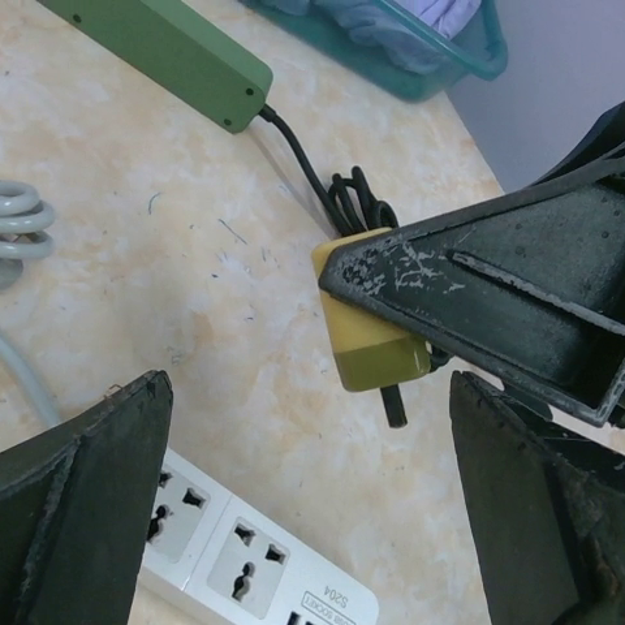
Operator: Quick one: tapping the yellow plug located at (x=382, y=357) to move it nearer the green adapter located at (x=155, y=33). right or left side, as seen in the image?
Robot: right
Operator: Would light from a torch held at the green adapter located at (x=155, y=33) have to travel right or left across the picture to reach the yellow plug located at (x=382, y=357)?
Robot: right
